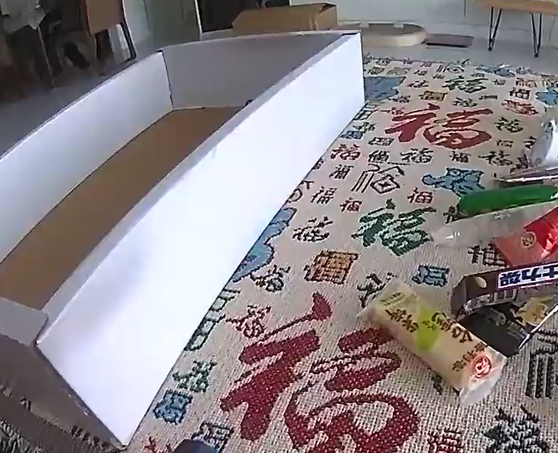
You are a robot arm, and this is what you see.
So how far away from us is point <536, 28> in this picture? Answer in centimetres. around 234.6 cm
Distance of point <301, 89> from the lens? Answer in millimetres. around 425 mm
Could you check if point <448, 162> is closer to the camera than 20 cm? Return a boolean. false
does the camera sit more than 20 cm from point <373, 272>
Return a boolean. true
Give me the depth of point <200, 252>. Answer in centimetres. around 32.8 cm
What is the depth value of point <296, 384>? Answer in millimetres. around 276 mm
